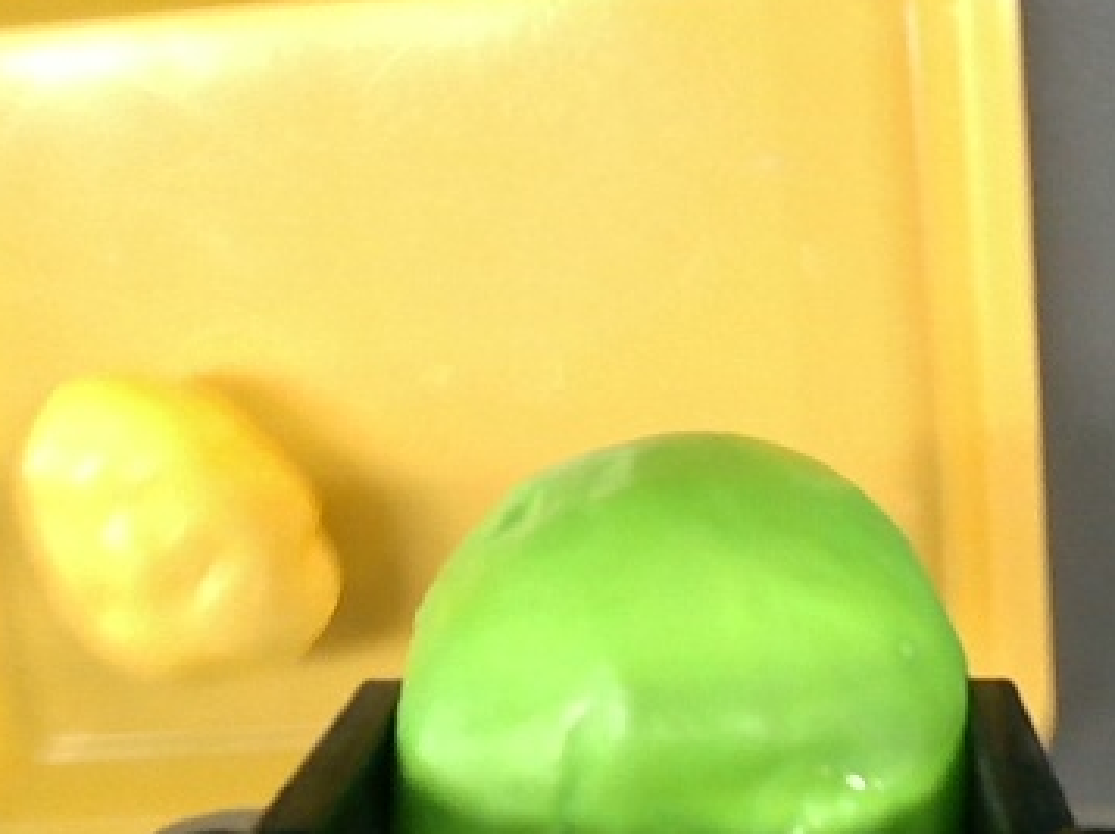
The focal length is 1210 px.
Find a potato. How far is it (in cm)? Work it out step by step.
Pixel: (173, 523)
Endpoints: (27, 546), (317, 500)
Apparent size = sqrt((317 - 27)^2 + (546 - 500)^2) = 294 px
Actual size: about 7.0 cm
Distance = focal length * actual size / apparent size = 1210 * 7.0 / 294 = 28.8 cm
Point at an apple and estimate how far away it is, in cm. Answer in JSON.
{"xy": [676, 738], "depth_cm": 12.0}
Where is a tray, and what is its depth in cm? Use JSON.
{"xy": [516, 192], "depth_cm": 32.9}
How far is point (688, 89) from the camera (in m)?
0.33
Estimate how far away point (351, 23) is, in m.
0.32
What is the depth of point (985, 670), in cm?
32.9
